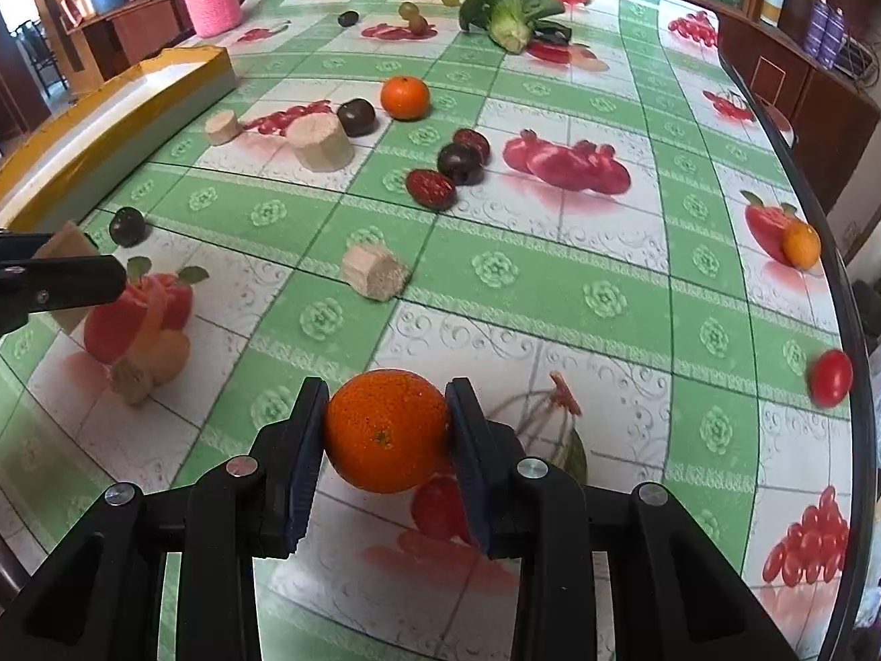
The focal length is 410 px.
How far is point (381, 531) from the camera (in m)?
0.13
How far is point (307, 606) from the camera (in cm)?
11.5
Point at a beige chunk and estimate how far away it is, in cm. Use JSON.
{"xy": [316, 138], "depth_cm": 23.6}
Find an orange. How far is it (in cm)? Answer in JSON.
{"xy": [386, 420], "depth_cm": 9.5}
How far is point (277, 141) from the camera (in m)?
0.28
